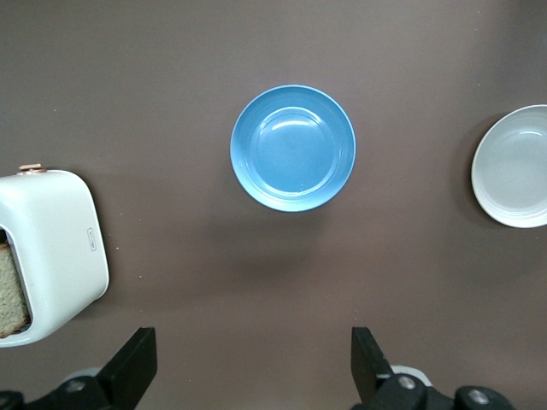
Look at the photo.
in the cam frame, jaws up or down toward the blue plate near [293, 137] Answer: I'd say up.
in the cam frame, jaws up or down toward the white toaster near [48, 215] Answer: I'd say up.
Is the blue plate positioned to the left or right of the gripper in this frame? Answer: Should be right.
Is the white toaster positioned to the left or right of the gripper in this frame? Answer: For the white toaster, it's left.
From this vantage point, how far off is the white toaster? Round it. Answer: About 45 cm.
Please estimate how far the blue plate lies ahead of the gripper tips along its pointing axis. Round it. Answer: About 39 cm along the axis.
